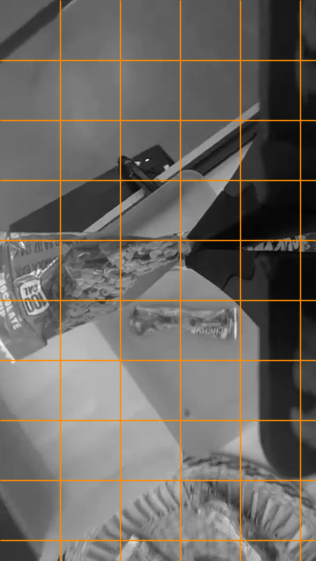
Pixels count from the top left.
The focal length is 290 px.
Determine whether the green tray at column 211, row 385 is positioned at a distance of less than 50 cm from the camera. Yep
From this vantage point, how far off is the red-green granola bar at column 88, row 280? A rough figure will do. 10 cm
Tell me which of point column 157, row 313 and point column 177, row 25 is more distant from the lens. Point column 177, row 25
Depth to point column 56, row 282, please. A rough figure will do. 10 cm
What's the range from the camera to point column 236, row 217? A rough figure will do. 7 cm
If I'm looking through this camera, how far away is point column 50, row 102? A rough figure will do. 133 cm
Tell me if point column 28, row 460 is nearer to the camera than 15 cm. Nope
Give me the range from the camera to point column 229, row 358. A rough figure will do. 35 cm
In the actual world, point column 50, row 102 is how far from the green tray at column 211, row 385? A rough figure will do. 151 cm
